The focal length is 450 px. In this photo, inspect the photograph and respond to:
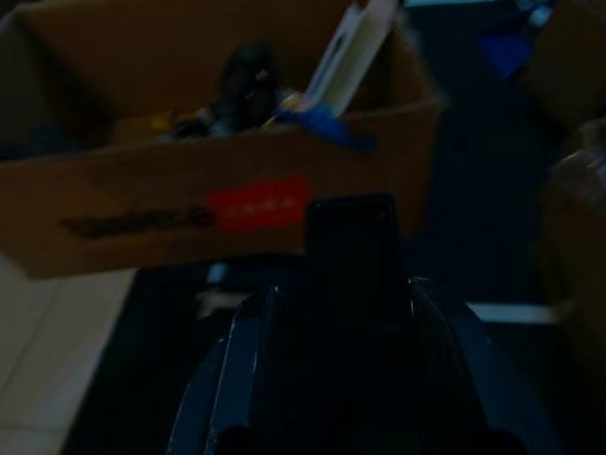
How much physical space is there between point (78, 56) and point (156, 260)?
32.8 cm

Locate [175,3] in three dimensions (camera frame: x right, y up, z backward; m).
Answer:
(-0.165, 0.289, -0.590)

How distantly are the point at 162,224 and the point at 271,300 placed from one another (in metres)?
0.398

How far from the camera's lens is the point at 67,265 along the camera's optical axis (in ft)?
1.707

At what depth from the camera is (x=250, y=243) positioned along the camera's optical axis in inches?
19.82

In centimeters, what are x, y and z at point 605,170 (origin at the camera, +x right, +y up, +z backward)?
(39.4, 7.4, -58.3)

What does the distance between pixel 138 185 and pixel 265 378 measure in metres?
0.378

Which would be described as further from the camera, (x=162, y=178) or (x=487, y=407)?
(x=162, y=178)

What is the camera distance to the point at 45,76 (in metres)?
0.609

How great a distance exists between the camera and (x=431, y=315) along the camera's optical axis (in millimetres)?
86

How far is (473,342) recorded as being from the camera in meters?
0.074

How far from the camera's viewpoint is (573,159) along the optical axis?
0.599 m

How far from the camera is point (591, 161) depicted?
1.961 feet

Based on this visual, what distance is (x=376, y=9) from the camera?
1.595 ft

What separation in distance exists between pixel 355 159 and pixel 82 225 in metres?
0.281

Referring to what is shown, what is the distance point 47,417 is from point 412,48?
920 millimetres

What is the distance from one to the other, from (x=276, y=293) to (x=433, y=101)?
1.047 ft

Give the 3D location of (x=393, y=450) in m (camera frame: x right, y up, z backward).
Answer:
(0.015, -0.038, -0.076)

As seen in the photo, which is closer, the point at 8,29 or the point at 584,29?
the point at 8,29

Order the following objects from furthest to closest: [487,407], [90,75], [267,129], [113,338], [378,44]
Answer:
[113,338], [90,75], [378,44], [267,129], [487,407]

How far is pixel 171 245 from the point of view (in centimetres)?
49.8

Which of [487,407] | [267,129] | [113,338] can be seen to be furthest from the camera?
[113,338]

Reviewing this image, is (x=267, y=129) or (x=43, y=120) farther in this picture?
(x=43, y=120)
